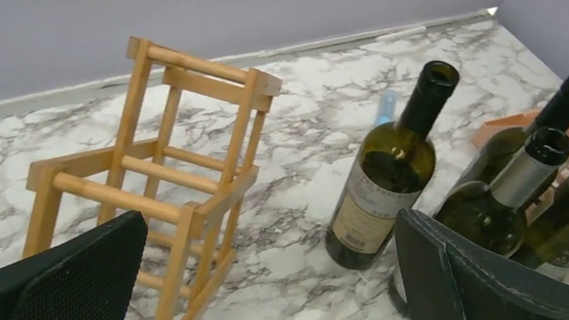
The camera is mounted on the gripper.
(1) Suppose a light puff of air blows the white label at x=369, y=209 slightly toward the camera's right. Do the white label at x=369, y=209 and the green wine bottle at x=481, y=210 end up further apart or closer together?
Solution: Closer together.
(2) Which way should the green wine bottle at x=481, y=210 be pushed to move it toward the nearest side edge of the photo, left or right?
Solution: Right.
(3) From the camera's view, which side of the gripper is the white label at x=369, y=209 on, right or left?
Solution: Right.
